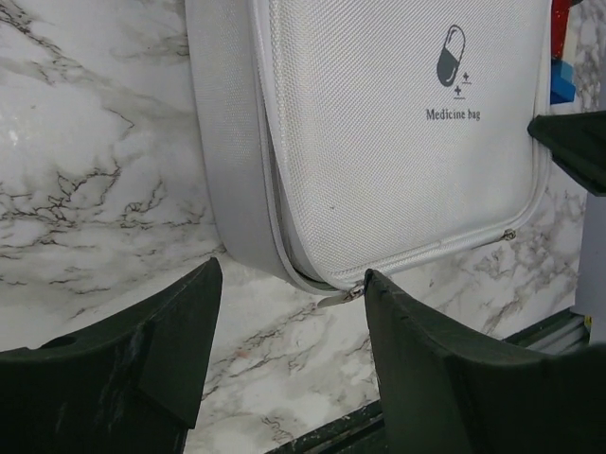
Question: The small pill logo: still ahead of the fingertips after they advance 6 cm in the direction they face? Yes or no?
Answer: Yes.

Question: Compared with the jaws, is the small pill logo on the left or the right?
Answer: Right.

